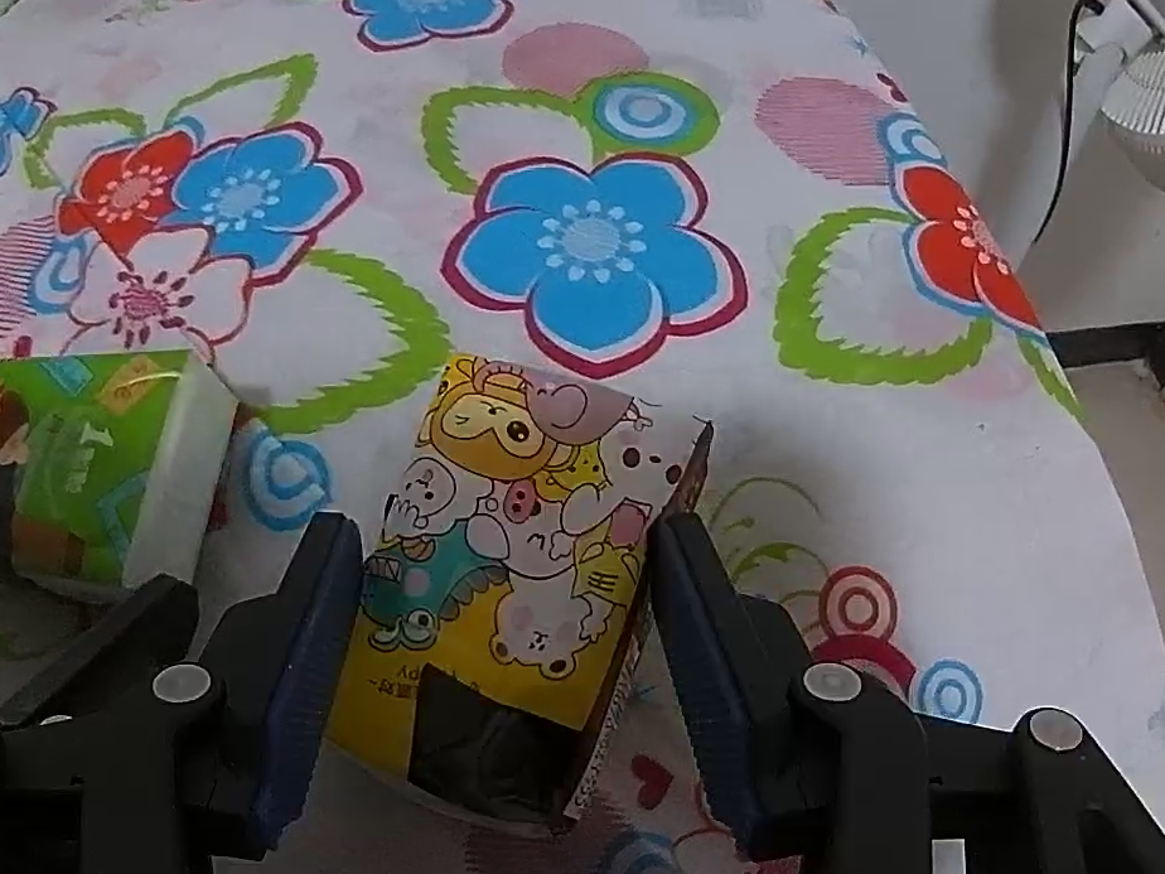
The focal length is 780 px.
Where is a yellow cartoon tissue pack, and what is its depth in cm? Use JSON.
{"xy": [518, 573], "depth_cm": 11.6}
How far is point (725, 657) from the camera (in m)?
0.082
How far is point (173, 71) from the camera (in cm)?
30.7
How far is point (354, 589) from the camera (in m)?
0.113
